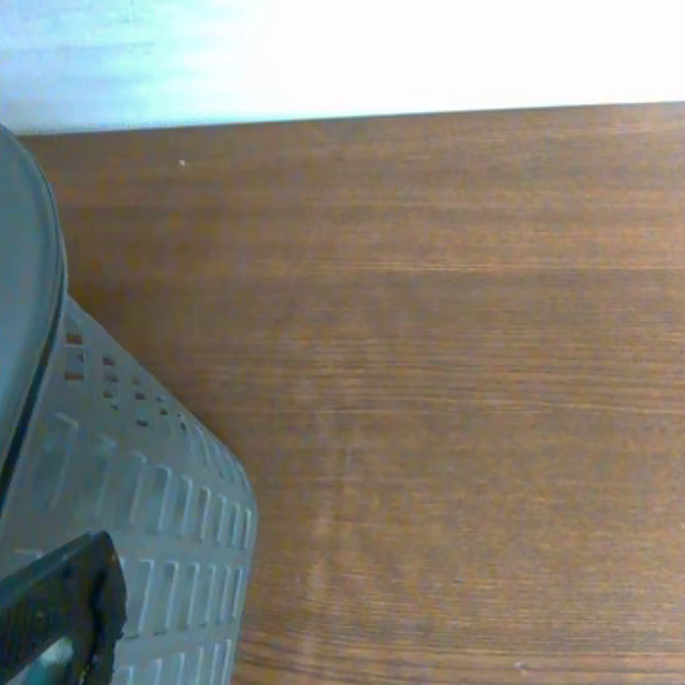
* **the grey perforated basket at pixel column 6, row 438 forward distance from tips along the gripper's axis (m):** 0.045
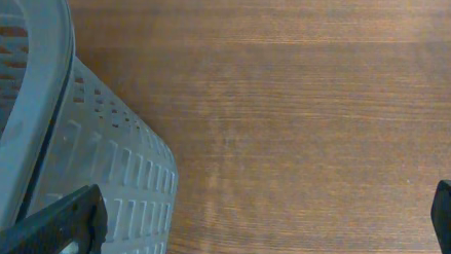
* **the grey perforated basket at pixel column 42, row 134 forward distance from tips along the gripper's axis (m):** 0.045
